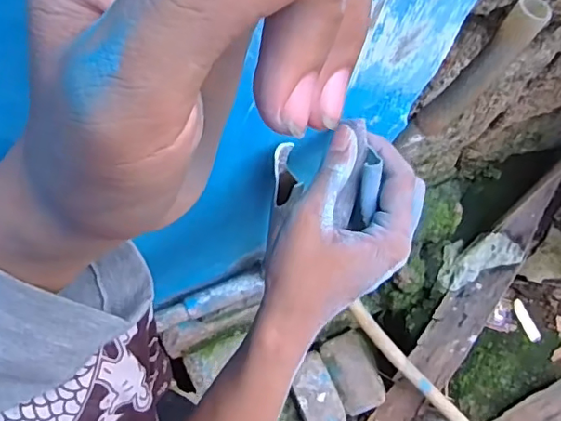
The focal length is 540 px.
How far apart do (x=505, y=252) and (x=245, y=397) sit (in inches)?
20.25

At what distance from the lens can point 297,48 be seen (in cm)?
10.5

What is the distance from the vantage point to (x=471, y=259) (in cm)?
72.6

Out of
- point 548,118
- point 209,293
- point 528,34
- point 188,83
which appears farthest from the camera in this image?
point 548,118

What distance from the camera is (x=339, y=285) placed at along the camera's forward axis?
319mm

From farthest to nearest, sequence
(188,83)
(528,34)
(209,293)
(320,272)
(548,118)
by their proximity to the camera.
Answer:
(548,118), (209,293), (528,34), (320,272), (188,83)

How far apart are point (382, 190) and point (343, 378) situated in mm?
447

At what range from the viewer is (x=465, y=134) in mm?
599

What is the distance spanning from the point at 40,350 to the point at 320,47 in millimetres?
167

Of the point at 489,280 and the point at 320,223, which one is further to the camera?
the point at 489,280

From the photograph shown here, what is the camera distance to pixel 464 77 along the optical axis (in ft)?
1.279

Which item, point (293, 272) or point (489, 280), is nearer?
point (293, 272)

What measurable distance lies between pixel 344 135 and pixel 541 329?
521 millimetres

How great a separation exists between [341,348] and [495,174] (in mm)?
315

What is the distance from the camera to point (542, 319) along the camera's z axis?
0.716 m

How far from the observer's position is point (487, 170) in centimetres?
75.4

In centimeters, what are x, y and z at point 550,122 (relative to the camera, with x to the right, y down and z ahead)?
(33.5, -10.8, 70.2)

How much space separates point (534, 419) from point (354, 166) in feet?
1.682

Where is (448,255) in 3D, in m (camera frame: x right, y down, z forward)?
(0.224, 0.061, 0.735)

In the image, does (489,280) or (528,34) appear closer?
(528,34)

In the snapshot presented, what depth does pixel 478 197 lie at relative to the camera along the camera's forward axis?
2.449 ft

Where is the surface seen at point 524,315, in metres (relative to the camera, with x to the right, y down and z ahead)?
(0.319, 0.139, 0.719)

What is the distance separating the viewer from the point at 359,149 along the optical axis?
0.337 meters
